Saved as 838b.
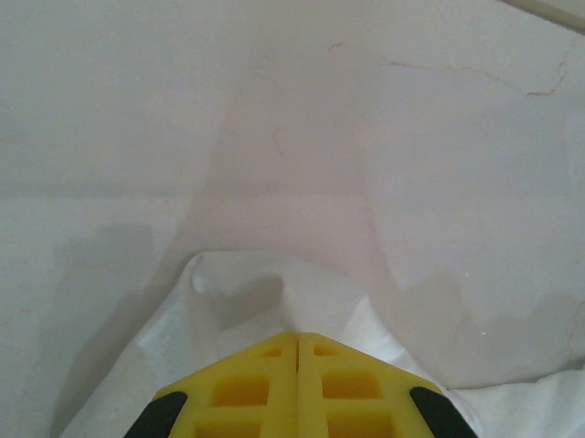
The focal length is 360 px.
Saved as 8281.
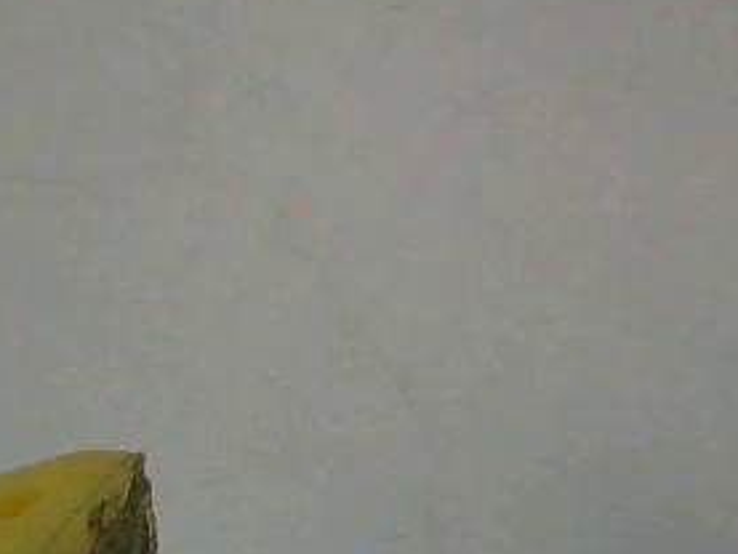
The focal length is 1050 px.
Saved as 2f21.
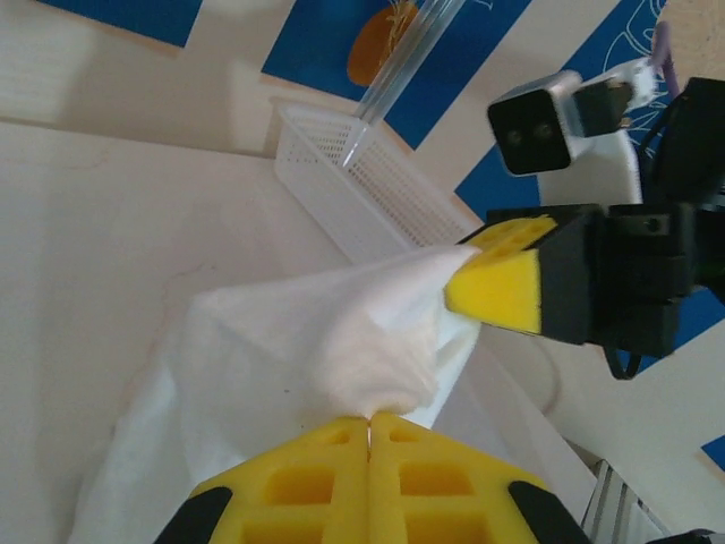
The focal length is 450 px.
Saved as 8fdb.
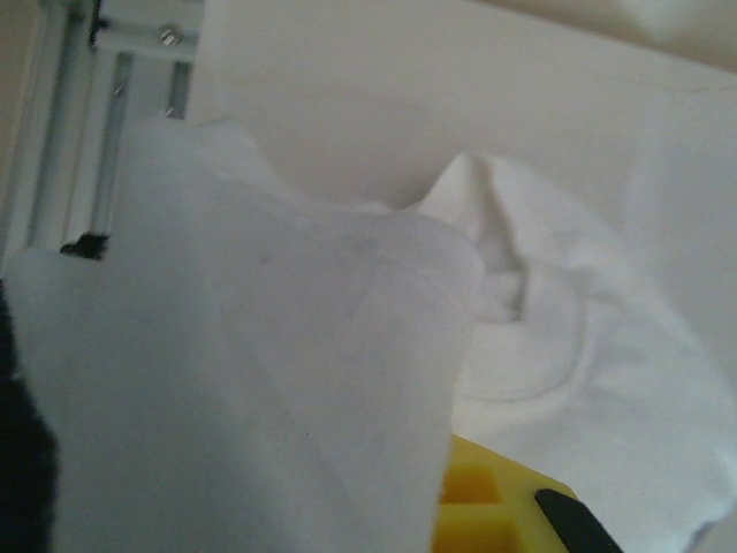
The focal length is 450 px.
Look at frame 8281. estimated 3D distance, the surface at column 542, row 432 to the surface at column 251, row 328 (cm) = 6.4
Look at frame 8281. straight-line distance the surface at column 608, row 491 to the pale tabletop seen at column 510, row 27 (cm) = 9.3
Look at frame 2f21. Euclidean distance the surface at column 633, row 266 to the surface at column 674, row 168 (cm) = 8.5
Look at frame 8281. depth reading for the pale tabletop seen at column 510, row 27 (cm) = 21.0
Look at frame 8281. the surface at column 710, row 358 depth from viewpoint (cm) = 18.6
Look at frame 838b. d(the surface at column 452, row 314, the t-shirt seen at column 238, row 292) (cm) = 13.7
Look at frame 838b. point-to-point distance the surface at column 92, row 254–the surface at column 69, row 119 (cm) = 5.2
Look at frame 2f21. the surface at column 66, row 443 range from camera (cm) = 29.7
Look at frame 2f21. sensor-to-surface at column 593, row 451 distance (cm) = 71.5
